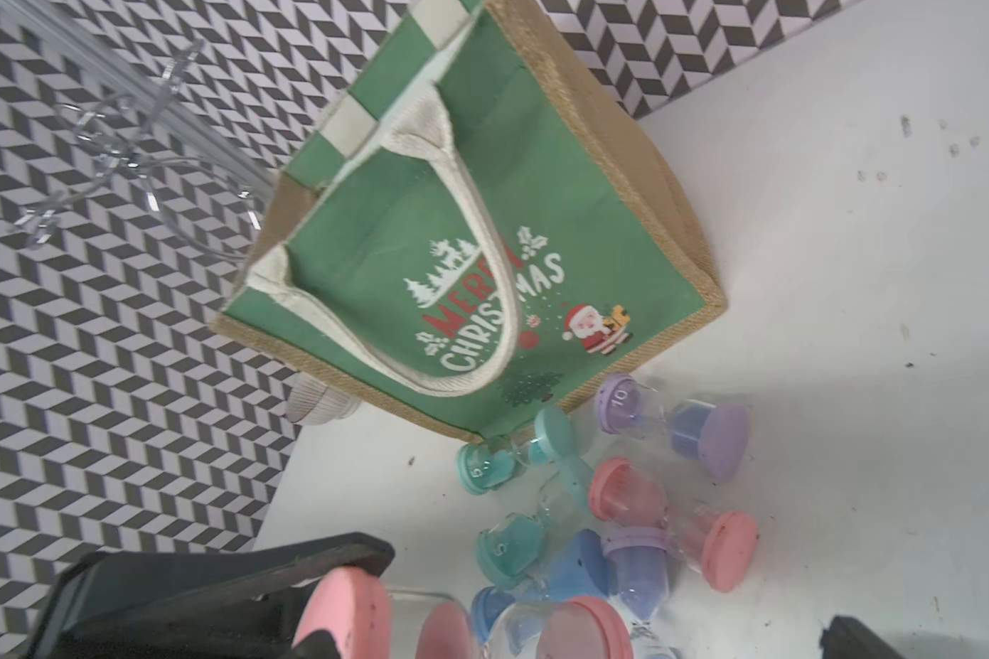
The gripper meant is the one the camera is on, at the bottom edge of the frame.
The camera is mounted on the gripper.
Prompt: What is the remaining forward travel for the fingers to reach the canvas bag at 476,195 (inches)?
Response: 8.1

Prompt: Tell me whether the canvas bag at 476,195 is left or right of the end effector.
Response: left

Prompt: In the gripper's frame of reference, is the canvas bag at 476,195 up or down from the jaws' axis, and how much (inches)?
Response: up 2.3

